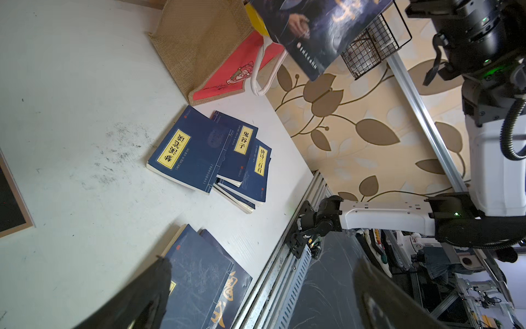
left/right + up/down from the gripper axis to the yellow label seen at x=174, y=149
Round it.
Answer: 0.18 metres left, then 0.06 metres down
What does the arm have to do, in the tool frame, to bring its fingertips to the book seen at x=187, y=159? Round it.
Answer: 0.16 metres left, then 0.08 metres down, then 0.29 metres forward
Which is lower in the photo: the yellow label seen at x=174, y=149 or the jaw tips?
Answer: the jaw tips
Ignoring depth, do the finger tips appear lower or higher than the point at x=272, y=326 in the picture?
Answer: higher
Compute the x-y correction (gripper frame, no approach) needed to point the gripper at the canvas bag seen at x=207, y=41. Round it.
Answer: 0.12 metres left, then 0.13 metres up
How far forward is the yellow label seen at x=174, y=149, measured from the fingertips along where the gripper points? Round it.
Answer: 0.29 metres
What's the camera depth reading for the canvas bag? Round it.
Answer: 0.40 metres
